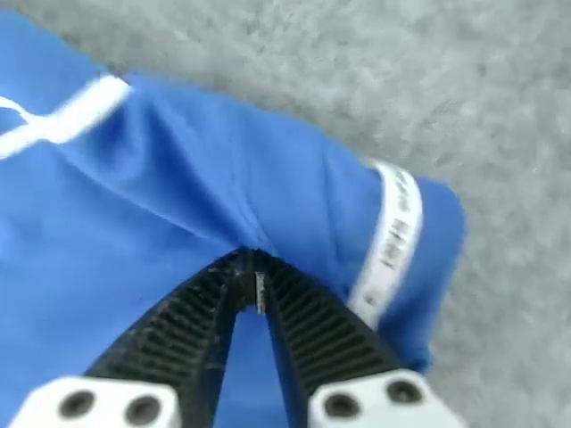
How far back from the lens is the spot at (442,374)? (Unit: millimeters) 169
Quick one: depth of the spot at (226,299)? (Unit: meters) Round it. 0.11
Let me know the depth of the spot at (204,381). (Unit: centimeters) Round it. 9
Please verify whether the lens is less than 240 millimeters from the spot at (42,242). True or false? true
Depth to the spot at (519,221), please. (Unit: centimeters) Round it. 15
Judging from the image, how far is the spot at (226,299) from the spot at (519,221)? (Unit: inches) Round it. 4
